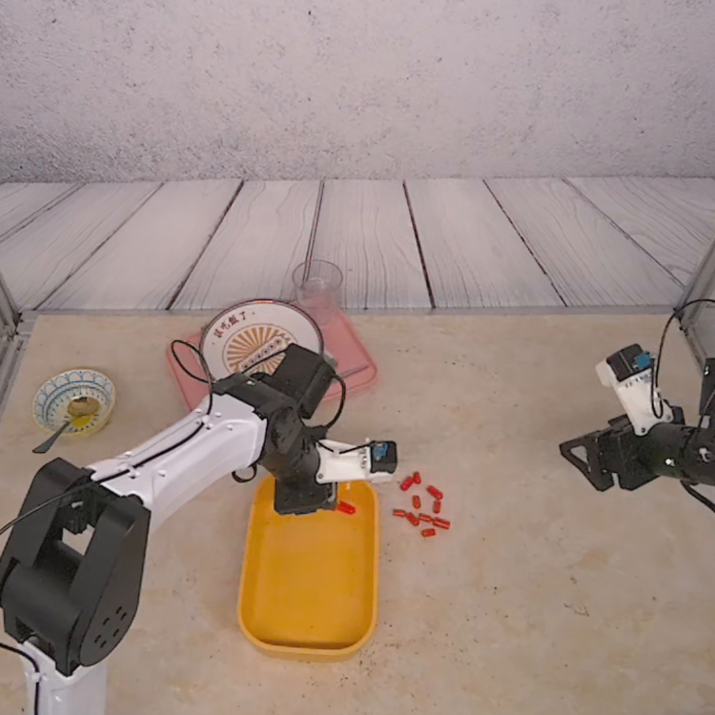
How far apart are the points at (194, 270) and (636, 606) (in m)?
0.821
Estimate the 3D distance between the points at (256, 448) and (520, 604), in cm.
45.6
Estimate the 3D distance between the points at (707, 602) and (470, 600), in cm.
29.9
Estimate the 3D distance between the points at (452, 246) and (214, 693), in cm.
75.1
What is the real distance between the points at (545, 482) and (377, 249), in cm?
45.0
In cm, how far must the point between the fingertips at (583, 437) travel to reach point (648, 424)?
10.4
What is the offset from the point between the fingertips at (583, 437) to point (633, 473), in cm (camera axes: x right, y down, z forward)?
1.5, 2.9, -10.1
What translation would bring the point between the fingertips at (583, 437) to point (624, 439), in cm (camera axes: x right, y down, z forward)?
0.2, -0.8, -10.8
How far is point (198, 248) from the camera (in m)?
1.174
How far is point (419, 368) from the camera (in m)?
1.167
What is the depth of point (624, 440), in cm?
76.3
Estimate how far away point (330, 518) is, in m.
0.981
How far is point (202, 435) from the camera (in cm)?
61.5
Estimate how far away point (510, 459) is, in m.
1.058
